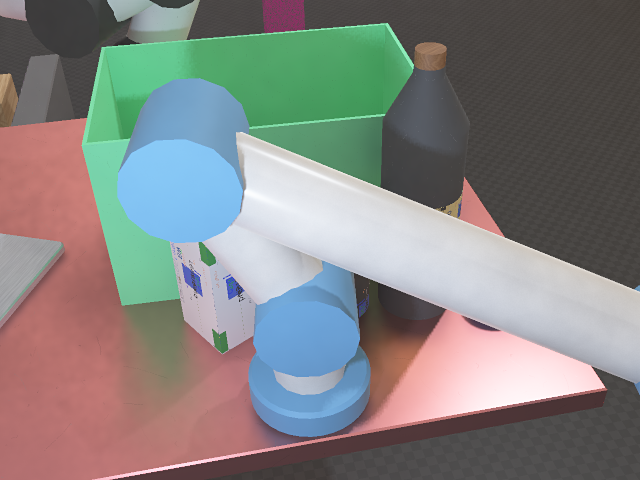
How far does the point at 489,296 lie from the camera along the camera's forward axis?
0.588 metres

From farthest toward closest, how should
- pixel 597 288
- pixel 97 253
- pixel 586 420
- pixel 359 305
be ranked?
1. pixel 586 420
2. pixel 97 253
3. pixel 359 305
4. pixel 597 288

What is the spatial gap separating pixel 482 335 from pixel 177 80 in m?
0.443

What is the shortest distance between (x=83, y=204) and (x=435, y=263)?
654 millimetres

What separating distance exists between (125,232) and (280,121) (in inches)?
12.84

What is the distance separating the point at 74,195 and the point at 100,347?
33.3cm

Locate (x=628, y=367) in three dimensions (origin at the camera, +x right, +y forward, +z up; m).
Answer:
(0.251, 0.604, -0.104)

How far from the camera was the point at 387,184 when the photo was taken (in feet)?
2.539

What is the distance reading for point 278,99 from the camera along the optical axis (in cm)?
104.3

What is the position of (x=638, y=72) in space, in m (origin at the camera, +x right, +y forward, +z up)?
(1.245, 2.902, 0.655)

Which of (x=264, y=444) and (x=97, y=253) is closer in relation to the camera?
(x=264, y=444)

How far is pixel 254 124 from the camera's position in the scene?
3.477ft

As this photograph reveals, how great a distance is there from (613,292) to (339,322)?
0.228 meters

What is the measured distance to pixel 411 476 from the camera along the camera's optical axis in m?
1.463

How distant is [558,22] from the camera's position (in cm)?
333.7

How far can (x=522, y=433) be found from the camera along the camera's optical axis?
153.9 cm

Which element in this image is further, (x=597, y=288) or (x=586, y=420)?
(x=586, y=420)

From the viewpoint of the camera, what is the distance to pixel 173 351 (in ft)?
2.716

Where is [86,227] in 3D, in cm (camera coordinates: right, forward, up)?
(-32.2, 102.2, 1.7)

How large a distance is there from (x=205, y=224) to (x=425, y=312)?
35.6 centimetres

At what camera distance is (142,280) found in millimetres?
874

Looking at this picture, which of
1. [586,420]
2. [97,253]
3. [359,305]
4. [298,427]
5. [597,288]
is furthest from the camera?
[586,420]
